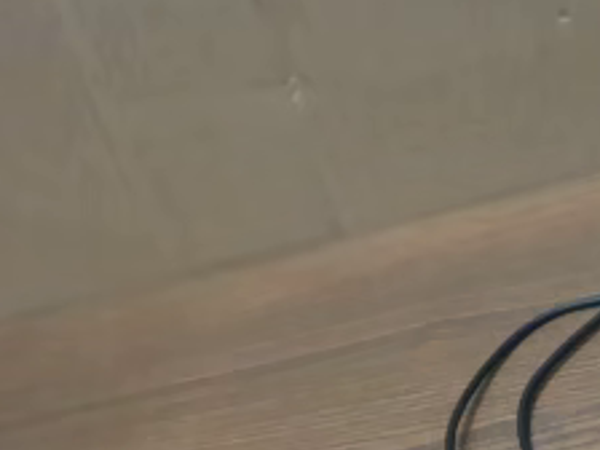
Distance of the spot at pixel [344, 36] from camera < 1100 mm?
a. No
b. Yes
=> b
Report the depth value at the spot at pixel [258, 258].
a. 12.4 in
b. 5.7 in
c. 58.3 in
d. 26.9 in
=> d
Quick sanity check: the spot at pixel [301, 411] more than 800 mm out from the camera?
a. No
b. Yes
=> a
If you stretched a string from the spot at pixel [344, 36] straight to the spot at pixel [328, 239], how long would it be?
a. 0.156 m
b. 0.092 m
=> a
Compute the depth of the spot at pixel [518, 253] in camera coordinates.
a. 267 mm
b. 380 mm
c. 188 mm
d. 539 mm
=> d
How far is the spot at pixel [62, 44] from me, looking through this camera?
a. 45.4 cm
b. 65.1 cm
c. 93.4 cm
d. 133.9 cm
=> b
